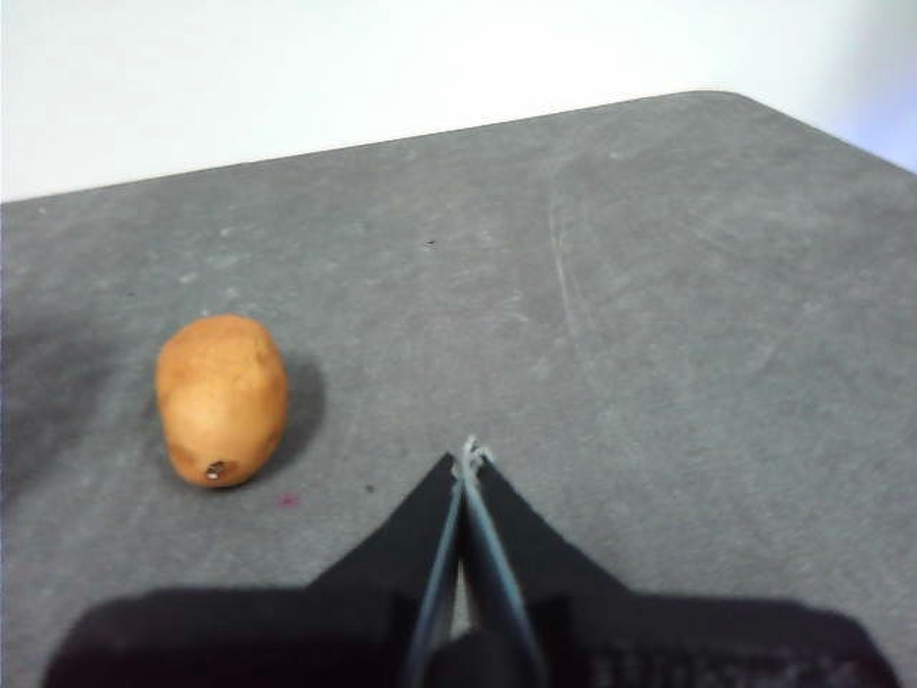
### Could you work out how far sideways the hand has to go to line up with the potato at <222, 400>?
Maybe 11 cm to the left.

### How far must I push the gripper forward so the fingertips line up with the potato at <222, 400>?
About 14 cm.

